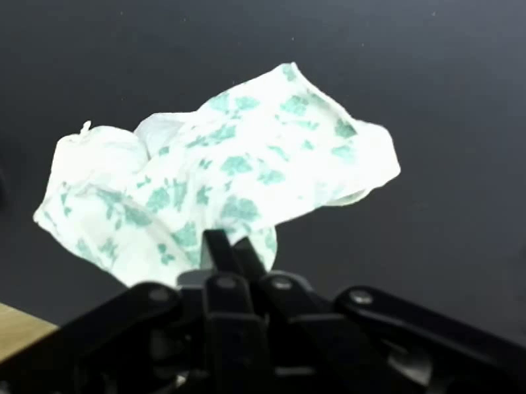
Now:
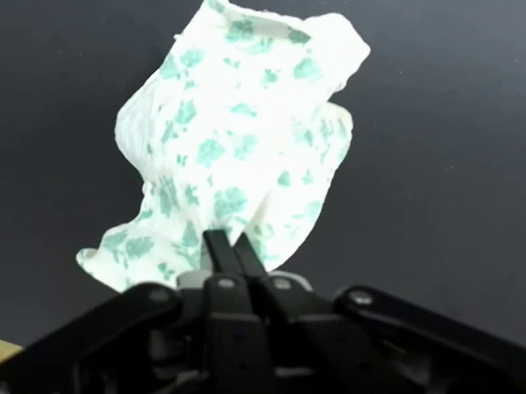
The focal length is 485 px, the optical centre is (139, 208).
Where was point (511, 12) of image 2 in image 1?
[476, 83]
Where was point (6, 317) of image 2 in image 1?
[49, 303]
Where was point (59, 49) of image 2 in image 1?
[105, 95]
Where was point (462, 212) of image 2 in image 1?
[431, 242]
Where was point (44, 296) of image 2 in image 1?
[81, 288]
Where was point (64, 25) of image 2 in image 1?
[110, 77]
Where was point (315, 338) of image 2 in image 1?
on the gripper
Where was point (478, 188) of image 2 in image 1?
[444, 223]
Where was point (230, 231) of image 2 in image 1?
moved
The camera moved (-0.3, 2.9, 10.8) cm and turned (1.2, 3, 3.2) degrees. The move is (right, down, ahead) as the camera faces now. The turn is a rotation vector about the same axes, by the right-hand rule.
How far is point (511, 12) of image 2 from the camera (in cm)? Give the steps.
Same point in image 1: (476, 83)
Lens distortion: small
With the camera's turn undone = (476, 83) rotated by (-1.2, -3, -3.2) degrees = (431, 81)
Disparity in x = 431 - 511 = -80 px
Pixels from centre = 431 - 139 = 292 px
Depth = (focal length * move right - pixels from centre * move ahead) / disparity = (485 * (-0.3) - 292 * 10.8) / (-80) = (-145.5 - 3153.6) / (-80) = -3299.1 / (-80) = 41.2 cm
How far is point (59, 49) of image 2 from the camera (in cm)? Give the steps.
Same point in image 1: (105, 95)
Lens distortion: small
With the camera's turn undone = (105, 95) rotated by (-1.2, -3, -3.2) degrees = (74, 108)
Disparity in y = 108 - 49 = 59 px
Pixels from centre = 108 - 208 = -100 px
Depth = (focal length * move down - pixels from centre * move ahead) / disparity = (485 * 2.9 - (-100) * 10.8) / 59 = (1406.5 - (-1080)) / 59 = 2486.5 / 59 = 42.1 cm
